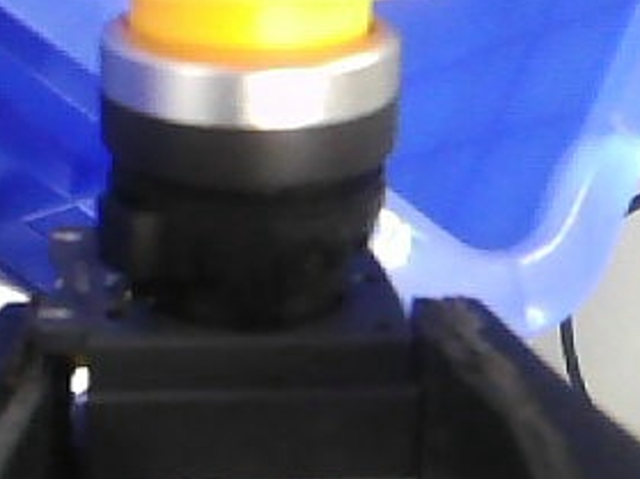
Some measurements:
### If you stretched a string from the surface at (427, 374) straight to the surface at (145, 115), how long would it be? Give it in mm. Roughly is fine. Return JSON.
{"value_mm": 36}

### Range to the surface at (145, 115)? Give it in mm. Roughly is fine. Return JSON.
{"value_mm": 98}

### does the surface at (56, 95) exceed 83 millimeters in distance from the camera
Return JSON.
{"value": true}

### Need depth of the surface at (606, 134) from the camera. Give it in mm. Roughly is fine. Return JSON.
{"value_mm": 206}

